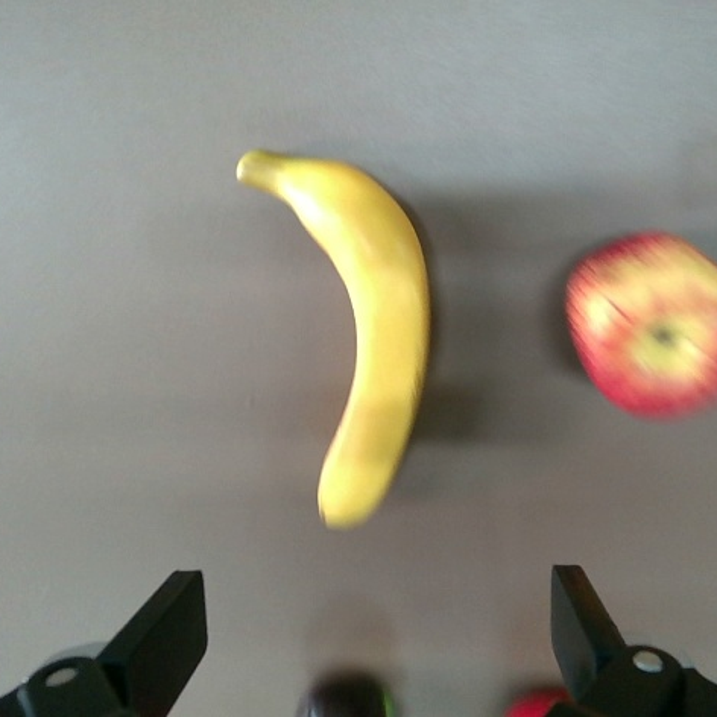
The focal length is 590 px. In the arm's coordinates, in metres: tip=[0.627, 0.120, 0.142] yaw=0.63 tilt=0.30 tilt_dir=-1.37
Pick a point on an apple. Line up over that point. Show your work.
Apple: at (660, 321)
Going straight down, the gripper lands at: (434, 379)
Gap right in the picture ~ 0.092 m
Gap up in the picture ~ 0.049 m
Picture right, in the arm's axes = (cos(yaw), sin(yaw)) = (cos(0.63), sin(0.63)) = (0.808, 0.589)
Picture up, in the arm's axes = (-sin(yaw), cos(yaw)) = (-0.589, 0.808)
Move = gap right * picture right + gap up * picture up = 0.092 * (0.808, 0.589) + 0.049 * (-0.589, 0.808) = (0.045, 0.094) m
Target = tip + move = (0.627, 0.120) + (0.045, 0.094) = (0.672, 0.214) m
Length of the move = sqrt(0.045**2 + 0.094**2) = 0.104 m
Lined up before the move (within 0.02 m)? 0.104 >= 0.02, so no
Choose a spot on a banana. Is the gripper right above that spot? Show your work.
Banana: at (351, 216)
Going straight down, the gripper lands at: (434, 379)
Gap right in the picture ~ -0.032 m
Gap up in the picture ~ 0.085 m
Picture right, in the arm's axes = (cos(yaw), sin(yaw)) = (cos(0.63), sin(0.63)) = (0.808, 0.589)
Picture up, in the arm's axes = (-sin(yaw), cos(yaw)) = (-0.589, 0.808)
Move = gap right * picture right + gap up * picture up = -0.032 * (0.808, 0.589) + 0.085 * (-0.589, 0.808) = (-0.076, 0.050) m
Target = tip + move = (0.627, 0.120) + (-0.076, 0.050) = (0.551, 0.170) m
Length of the move = sqrt((-0.076)**2 + 0.050**2) = 0.091 m
Lined up (within 0.02 m)? 0.091 >= 0.02, so no
